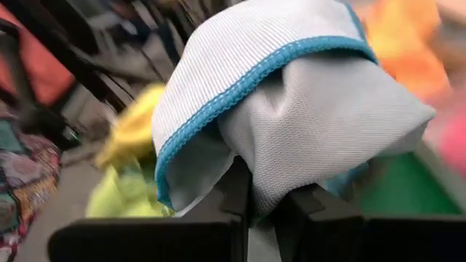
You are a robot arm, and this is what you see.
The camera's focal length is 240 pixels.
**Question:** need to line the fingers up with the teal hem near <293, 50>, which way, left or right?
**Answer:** right

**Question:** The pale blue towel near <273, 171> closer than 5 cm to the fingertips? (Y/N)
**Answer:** Y

